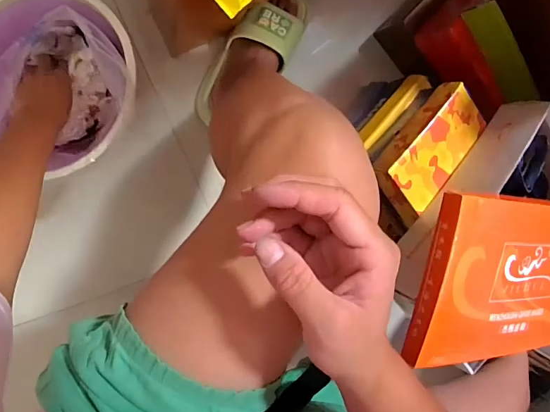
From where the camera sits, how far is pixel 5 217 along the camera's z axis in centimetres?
29.0

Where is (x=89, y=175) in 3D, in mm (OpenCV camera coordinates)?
(-313, -47, 687)

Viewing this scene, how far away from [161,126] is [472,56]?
1.686 ft

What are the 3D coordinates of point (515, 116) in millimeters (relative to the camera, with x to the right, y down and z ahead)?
(307, -92, 475)

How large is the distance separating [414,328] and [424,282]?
0.150 ft

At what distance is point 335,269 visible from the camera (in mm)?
253

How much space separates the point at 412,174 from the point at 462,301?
0.163 m

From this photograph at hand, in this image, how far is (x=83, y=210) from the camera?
701 mm

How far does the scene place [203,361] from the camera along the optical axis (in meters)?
0.288

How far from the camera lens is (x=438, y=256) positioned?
379mm

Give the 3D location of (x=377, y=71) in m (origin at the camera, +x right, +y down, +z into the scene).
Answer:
(0.194, -0.233, 0.747)

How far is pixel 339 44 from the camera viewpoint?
42.17 inches

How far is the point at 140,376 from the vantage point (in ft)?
0.980

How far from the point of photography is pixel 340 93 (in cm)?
72.7

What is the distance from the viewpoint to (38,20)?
391 mm
